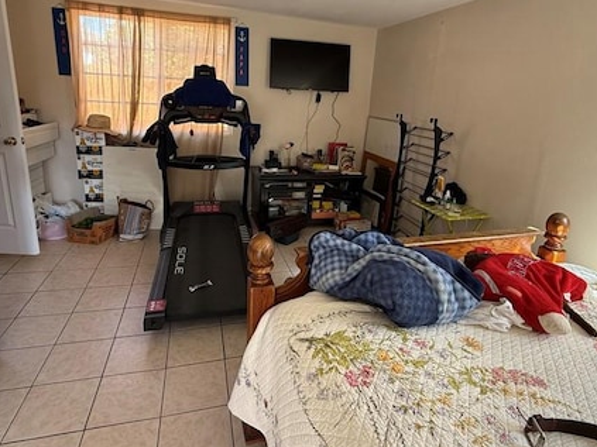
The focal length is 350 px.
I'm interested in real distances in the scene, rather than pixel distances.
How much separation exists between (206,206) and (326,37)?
2.34m

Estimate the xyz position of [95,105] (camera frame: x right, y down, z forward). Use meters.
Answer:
(-2.00, -1.19, 3.41)

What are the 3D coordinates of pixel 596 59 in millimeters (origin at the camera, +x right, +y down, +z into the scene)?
(1665, -923, 1881)

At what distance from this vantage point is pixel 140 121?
3.56 m

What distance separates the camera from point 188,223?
332 centimetres

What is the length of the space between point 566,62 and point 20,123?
12.1 feet

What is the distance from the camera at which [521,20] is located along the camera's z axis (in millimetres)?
2293

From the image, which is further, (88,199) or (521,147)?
(88,199)

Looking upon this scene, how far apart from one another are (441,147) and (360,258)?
7.34ft

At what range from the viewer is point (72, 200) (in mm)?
3672

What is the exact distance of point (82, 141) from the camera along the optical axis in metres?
3.38

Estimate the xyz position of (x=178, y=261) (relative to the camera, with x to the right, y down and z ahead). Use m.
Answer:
(-0.89, 0.27, 2.70)

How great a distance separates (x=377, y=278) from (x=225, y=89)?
2.63m

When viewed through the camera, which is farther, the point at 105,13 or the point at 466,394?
the point at 105,13

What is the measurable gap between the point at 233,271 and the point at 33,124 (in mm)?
2337

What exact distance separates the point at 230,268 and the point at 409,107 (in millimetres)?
2414

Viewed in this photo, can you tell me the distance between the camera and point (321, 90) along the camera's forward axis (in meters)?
3.96

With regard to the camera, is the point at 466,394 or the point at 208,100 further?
the point at 208,100

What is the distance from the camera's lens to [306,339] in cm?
117

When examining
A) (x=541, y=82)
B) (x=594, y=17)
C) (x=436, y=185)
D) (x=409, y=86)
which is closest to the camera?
(x=594, y=17)

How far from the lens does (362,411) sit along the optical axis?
939 mm

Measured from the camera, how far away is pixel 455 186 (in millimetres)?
2929

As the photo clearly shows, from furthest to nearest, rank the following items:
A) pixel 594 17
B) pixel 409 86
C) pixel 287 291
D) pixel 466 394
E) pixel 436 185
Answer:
pixel 409 86 → pixel 436 185 → pixel 594 17 → pixel 287 291 → pixel 466 394
